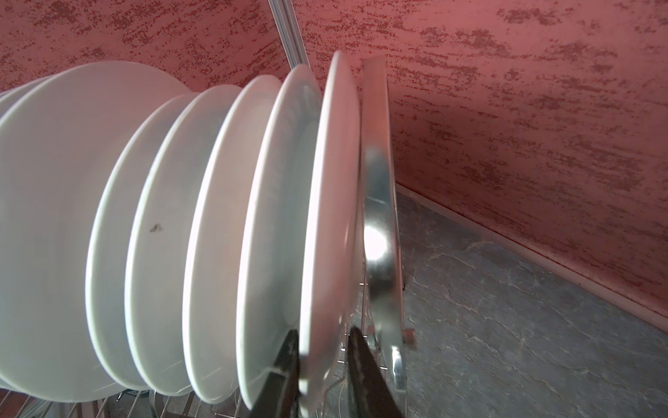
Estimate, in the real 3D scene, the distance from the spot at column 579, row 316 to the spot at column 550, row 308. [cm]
3.3

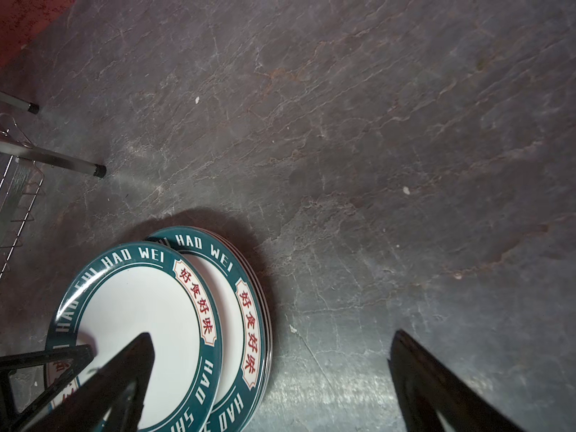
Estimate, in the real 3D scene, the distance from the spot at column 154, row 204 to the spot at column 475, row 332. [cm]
30.9

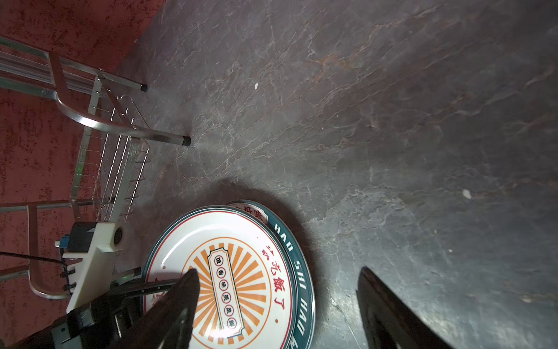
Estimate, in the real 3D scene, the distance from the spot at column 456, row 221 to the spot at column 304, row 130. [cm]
14.5

